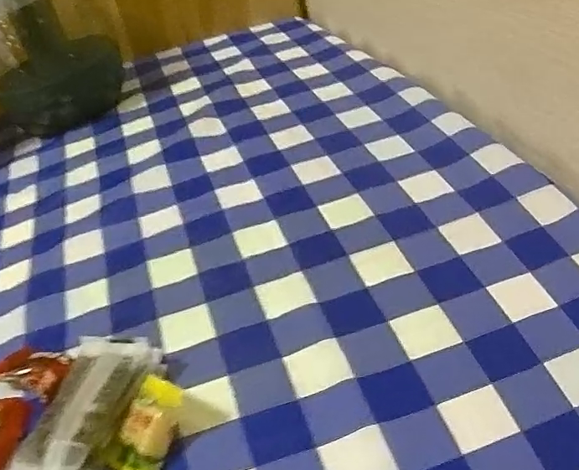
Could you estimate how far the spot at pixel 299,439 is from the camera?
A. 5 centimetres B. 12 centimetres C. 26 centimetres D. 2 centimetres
C.
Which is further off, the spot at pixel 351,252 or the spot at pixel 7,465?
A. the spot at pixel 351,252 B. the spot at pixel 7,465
A.
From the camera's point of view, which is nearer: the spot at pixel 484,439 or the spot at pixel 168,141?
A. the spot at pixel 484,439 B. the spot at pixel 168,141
A.
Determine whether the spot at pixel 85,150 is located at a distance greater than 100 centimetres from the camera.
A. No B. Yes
A.
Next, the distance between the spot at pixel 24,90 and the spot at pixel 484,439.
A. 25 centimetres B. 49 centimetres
B.
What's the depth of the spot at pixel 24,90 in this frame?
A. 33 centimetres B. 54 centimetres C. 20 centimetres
B.
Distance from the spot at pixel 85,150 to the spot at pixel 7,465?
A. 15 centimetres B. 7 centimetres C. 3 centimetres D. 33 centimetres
D.
